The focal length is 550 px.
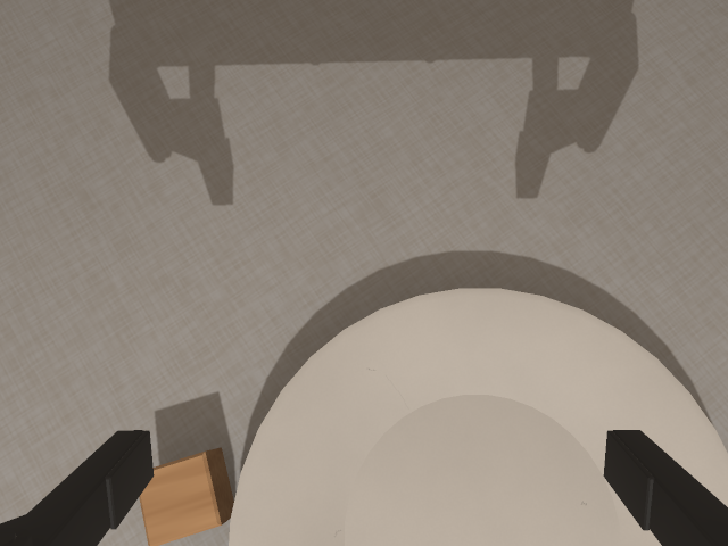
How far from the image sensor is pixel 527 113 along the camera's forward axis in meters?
0.259

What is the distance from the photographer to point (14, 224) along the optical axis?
246mm

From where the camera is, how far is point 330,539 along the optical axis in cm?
20.8

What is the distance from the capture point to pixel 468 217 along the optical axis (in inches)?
9.69

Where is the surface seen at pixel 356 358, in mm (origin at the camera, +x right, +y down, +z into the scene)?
(-3, 33, 214)

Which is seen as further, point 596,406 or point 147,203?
point 147,203

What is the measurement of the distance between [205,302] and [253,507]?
0.086 metres

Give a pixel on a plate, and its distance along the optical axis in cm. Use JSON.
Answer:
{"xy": [465, 430], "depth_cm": 22.0}

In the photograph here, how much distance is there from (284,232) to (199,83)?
0.086m

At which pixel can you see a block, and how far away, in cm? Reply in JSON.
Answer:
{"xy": [187, 497], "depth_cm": 19.4}

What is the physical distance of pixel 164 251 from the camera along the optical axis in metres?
0.242

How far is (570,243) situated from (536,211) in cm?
2.1

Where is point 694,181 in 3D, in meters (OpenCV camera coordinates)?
(0.149, -0.041, 0.250)

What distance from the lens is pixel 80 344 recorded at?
233mm

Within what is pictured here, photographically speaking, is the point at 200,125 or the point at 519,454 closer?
the point at 519,454

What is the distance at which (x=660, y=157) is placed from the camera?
25.3cm

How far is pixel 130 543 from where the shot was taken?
0.701 ft

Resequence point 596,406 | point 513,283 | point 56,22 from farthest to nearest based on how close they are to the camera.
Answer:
point 56,22 → point 513,283 → point 596,406

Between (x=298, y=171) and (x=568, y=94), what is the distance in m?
0.132
